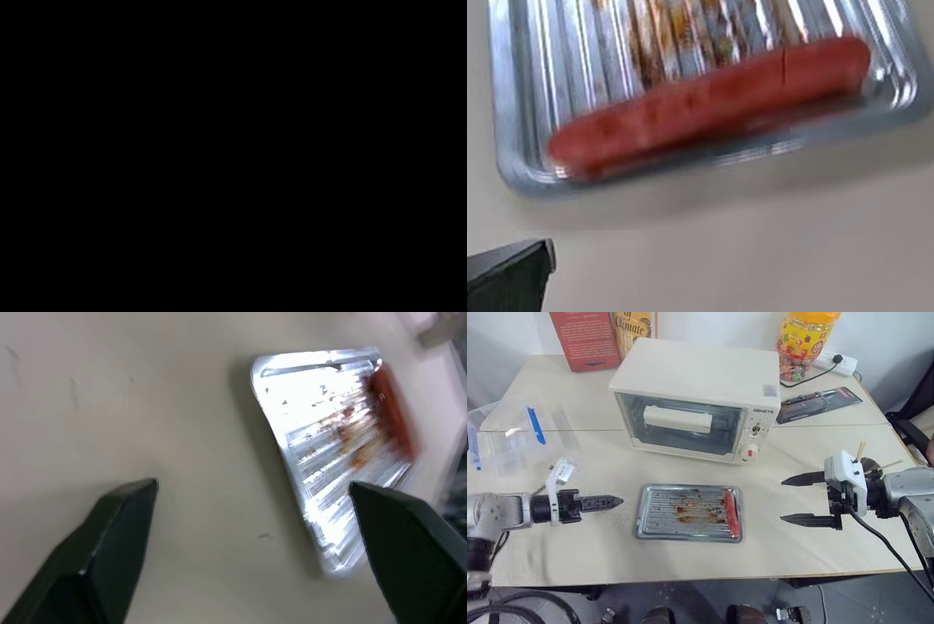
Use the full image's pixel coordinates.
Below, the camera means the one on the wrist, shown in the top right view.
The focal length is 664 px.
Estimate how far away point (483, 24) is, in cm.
24.9
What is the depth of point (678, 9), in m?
0.24
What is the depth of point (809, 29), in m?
0.24
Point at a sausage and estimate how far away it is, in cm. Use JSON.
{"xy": [713, 103], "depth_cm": 20.4}
